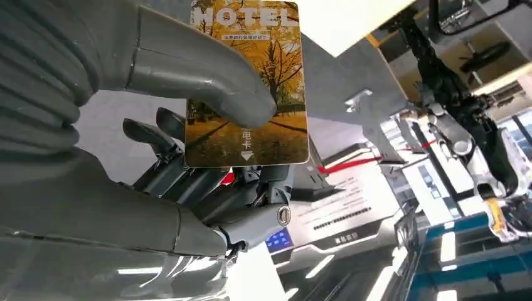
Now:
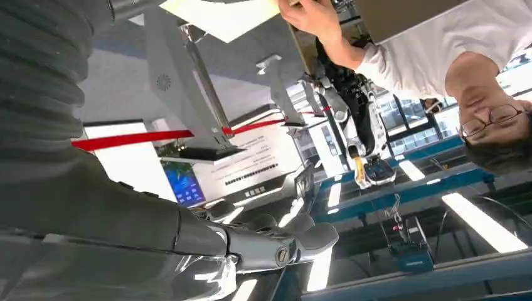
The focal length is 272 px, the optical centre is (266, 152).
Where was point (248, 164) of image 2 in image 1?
[338, 208]
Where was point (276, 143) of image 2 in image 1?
[368, 185]
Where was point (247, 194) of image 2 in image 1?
[337, 240]
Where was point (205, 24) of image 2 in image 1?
[314, 31]
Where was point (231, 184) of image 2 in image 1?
[320, 228]
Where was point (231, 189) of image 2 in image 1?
[320, 234]
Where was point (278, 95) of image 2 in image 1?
[371, 131]
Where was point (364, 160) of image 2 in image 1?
[502, 203]
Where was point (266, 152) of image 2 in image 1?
[357, 194]
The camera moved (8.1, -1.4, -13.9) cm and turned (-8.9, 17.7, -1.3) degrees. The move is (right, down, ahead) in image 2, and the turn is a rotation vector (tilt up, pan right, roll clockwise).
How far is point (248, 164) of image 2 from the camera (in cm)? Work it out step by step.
Match in image 1: (338, 208)
Lens distortion: small
Corrected for the turn = (338, 208) rotated by (8.9, -17.7, 1.3) degrees = (251, 164)
Shift in x = 251 - 248 = 3 px, too small to triangulate
Depth ≈ 823.6 cm
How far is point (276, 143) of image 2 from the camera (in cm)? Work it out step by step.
Match in image 1: (368, 185)
Lens distortion: small
Corrected for the turn = (368, 185) rotated by (8.9, -17.7, 1.3) degrees = (279, 143)
Shift in x = 279 - 276 = 3 px, too small to triangulate
Depth ≈ 801.9 cm
